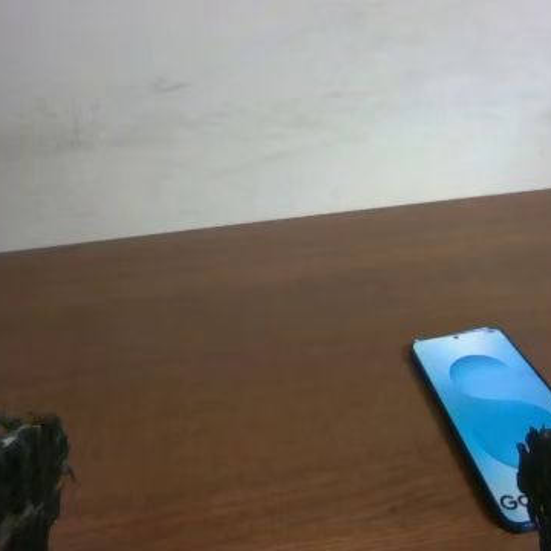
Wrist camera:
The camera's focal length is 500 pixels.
(1) How should I move, left or right, to get my gripper in line with the phone? Tell me briefly.
Solution: Right, that's it.
(2) How far forward, along the gripper's axis, is the phone from the tips of the jaws? Tell me briefly.
Solution: Looks like 7.4 inches.
